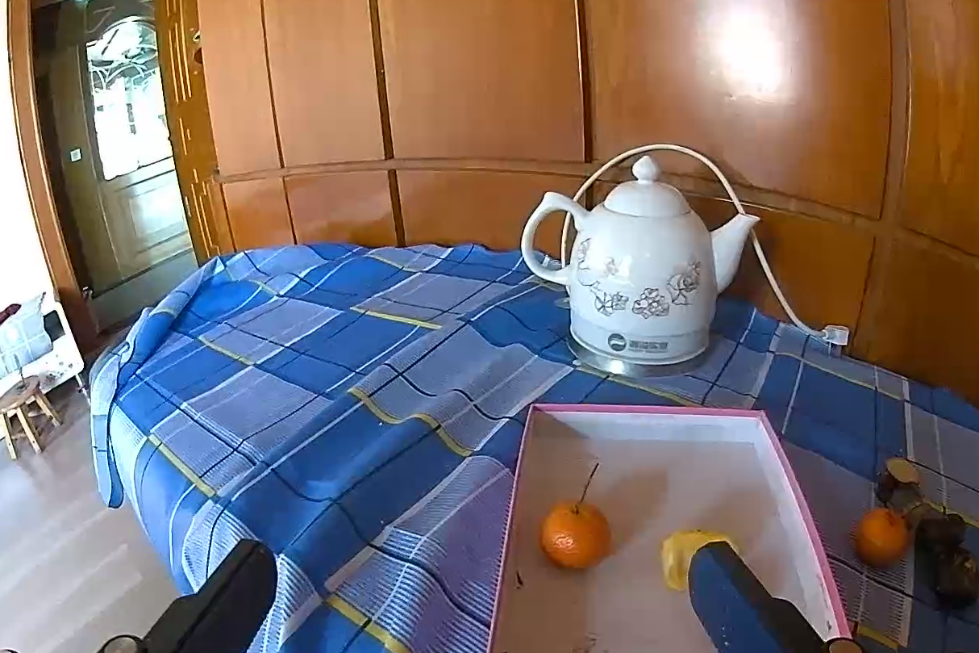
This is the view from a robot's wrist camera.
Query: From the middle of the image, which direction, left or right, should a sideways sweep go so that it meets the white electric kettle on its way to the border?
Options: right | left
Result: right
Query: Looking from the bottom of the picture upward, is the white electric kettle seen earlier than the smooth orange near x=576, y=532?
Options: no | yes
Result: no
Query: Applying a synthetic depth-of-field filter focused right near the lens, which would lose more detail, the smooth orange near x=576, y=532 or the white electric kettle?
Options: the white electric kettle | the smooth orange
Result: the white electric kettle
Query: A puck slides from the white electric kettle horizontally toward the left border of the image. Will it go over the image's central vertical line?
Options: yes | no
Result: yes
